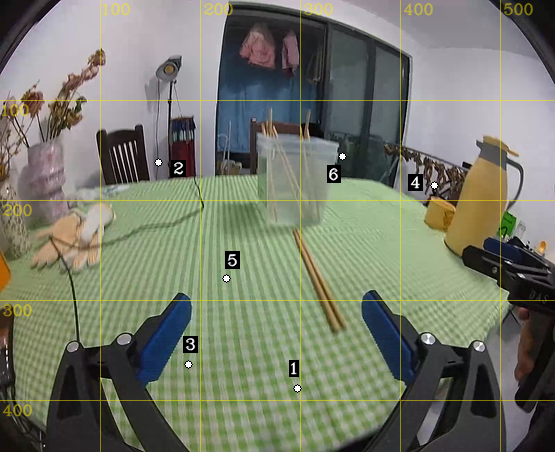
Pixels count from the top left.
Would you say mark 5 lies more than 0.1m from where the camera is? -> yes
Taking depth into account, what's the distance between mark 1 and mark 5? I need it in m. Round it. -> about 0.2m
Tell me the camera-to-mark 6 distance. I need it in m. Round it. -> about 2.3m
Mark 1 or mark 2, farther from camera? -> mark 2
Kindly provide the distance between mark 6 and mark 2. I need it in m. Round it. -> about 2.0m
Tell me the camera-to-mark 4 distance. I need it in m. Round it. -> about 1.6m
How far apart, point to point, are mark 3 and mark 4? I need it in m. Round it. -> about 2.2m
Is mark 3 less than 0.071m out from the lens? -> no
